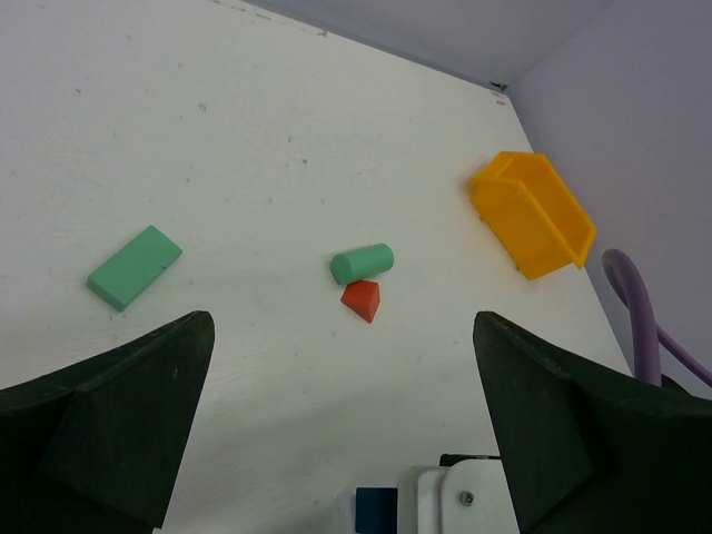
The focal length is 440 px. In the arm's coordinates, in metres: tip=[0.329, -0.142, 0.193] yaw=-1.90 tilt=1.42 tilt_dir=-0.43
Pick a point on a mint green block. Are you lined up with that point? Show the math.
Mint green block: pixel (129, 272)
Spot straight below the gripper: (182, 436)
Offset right in the picture ~ -0.061 m
Offset up in the picture ~ 0.096 m
Picture right, in the arm's axes = (cos(yaw), sin(yaw)) = (cos(-1.90), sin(-1.90)) = (-0.323, -0.946)
Picture up, in the arm's axes = (-sin(yaw), cos(yaw)) = (0.946, -0.323)
Move = offset right * picture right + offset up * picture up = -0.061 * (-0.323, -0.946) + 0.096 * (0.946, -0.323) = (0.111, 0.027) m
Goal = tip + move = (0.329, -0.142) + (0.111, 0.027) = (0.440, -0.115) m
Distance to move = sqrt(0.111**2 + 0.027**2) = 0.114 m
Lined up (within 0.02 m)? 0.114 >= 0.02, so no
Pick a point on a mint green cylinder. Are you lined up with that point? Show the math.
Mint green cylinder: pixel (352, 266)
Spot straight below the gripper: (182, 436)
Offset right in the picture ~ 0.111 m
Offset up in the picture ~ 0.155 m
Picture right, in the arm's axes = (cos(yaw), sin(yaw)) = (cos(-1.90), sin(-1.90)) = (-0.323, -0.946)
Picture up, in the arm's axes = (-sin(yaw), cos(yaw)) = (0.946, -0.323)
Move = offset right * picture right + offset up * picture up = 0.111 * (-0.323, -0.946) + 0.155 * (0.946, -0.323) = (0.111, -0.155) m
Goal = tip + move = (0.329, -0.142) + (0.111, -0.155) = (0.440, -0.297) m
Distance to move = sqrt(0.111**2 + (-0.155)**2) = 0.191 m
Lined up (within 0.02 m)? 0.191 >= 0.02, so no
